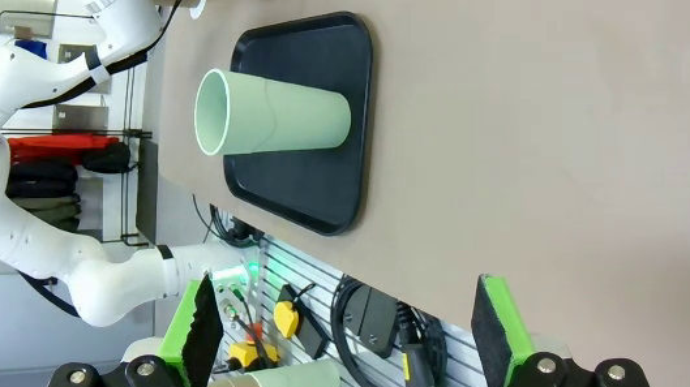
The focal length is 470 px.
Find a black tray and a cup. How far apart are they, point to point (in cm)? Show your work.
Black tray: pixel (311, 188), depth ≈ 59.9 cm
Cup: pixel (247, 114), depth ≈ 44.2 cm
Difference in the image plane ≈ 9.6 cm
Depth difference = 59.9 − 44.2 = 15.7 cm
Straight-line distance = √(difference in the image plane² + depth difference²) = √(9.6² + 15.7²) = 18.4 cm
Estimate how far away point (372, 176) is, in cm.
51.2
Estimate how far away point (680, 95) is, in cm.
26.2
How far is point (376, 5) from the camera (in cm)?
50.6
